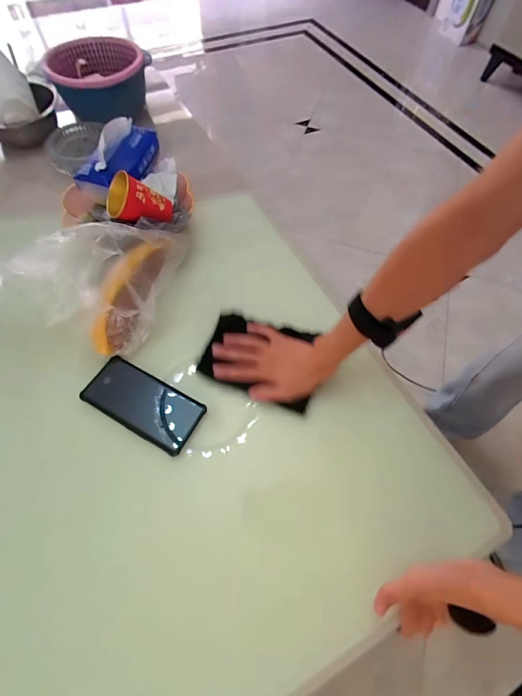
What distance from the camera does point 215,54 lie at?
210.0 cm

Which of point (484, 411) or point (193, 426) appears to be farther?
point (484, 411)

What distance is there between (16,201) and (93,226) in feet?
1.986

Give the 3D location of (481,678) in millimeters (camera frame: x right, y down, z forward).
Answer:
(459, 687, 684)

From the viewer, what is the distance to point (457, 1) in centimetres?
174.5

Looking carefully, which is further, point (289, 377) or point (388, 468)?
point (388, 468)

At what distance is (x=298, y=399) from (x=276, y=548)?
0.960 feet

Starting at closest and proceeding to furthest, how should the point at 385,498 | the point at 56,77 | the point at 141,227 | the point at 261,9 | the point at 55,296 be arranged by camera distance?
1. the point at 55,296
2. the point at 141,227
3. the point at 385,498
4. the point at 56,77
5. the point at 261,9

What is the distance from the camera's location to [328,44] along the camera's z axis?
2.011m

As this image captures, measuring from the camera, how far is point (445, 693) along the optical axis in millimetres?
675

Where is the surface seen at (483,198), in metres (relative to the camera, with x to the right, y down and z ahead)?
(0.177, -0.119, 0.262)

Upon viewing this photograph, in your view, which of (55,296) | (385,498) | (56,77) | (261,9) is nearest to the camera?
(55,296)

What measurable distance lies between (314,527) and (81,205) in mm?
735

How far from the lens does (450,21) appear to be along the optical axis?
1.802 meters

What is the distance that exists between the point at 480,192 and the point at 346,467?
0.508 meters

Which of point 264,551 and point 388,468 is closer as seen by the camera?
point 264,551

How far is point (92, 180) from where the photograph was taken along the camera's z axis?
1.897 ft

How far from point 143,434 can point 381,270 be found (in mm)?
359

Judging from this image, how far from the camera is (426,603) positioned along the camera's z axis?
0.327m

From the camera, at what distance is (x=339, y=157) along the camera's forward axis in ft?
4.678

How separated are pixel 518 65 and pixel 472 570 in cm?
223.9

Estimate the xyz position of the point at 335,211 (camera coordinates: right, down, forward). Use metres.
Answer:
(0.287, -0.521, 1.259)

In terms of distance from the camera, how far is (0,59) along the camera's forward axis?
65.4cm
